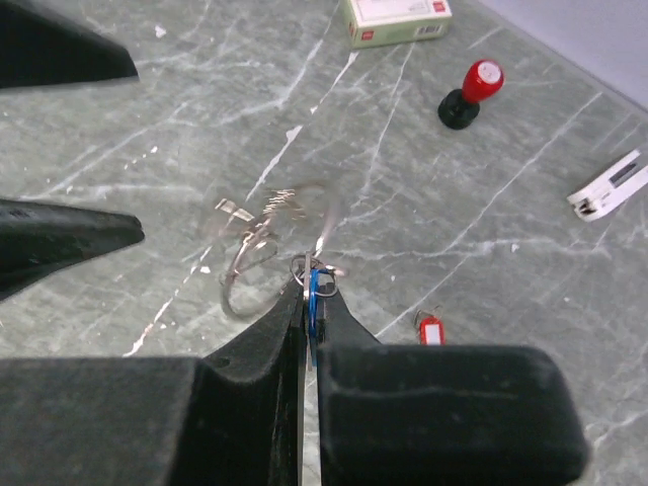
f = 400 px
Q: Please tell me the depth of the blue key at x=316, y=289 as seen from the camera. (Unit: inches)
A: 5.1
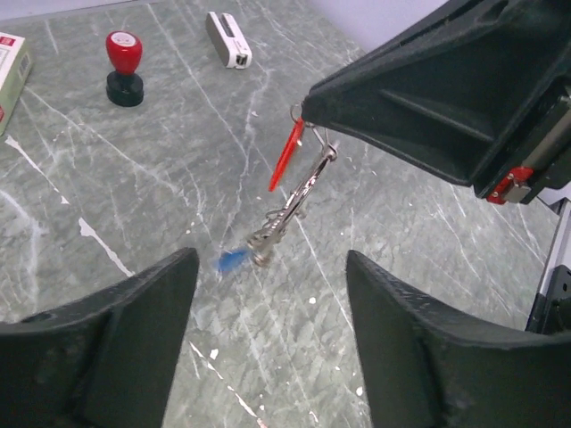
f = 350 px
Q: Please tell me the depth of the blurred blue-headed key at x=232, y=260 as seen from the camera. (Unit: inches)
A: 13.8
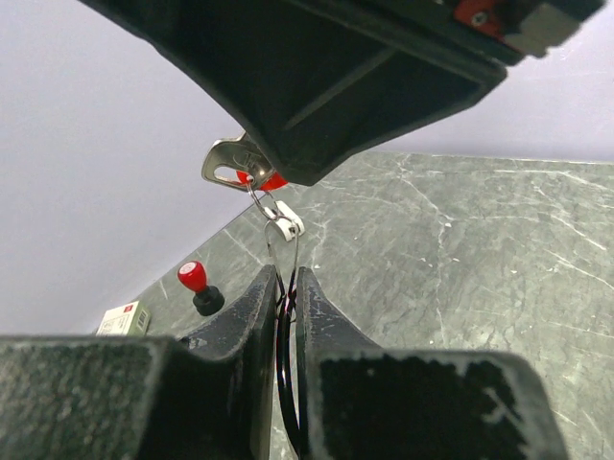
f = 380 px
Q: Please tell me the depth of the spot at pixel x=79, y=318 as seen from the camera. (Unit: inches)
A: 23.5
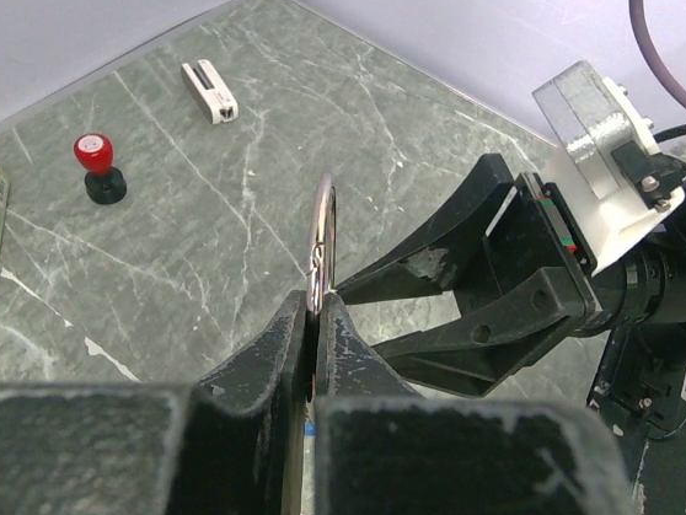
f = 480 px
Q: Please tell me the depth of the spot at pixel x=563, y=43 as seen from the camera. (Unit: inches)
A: 26.1
